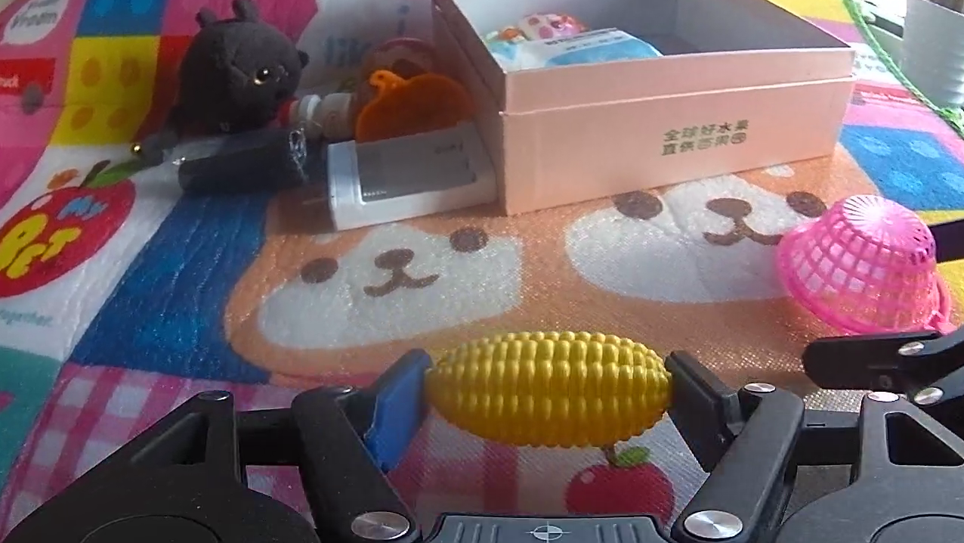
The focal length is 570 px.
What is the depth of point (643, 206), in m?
0.258
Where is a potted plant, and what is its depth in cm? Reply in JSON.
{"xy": [945, 44], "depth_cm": 125.1}
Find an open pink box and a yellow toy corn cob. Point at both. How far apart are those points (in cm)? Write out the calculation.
Open pink box: pixel (665, 119), depth ≈ 24.5 cm
Yellow toy corn cob: pixel (548, 388), depth ≈ 12.4 cm
Gap in the image plane ≈ 9.9 cm
Depth gap = 24.5 − 12.4 = 12.1 cm
Total distance = √(gap in the image plane² + depth gap²) = √(9.9² + 12.1²) = 15.6 cm
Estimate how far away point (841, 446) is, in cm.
8.6
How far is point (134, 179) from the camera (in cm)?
28.1
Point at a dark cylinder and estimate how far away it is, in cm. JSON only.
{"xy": [241, 165], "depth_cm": 26.4}
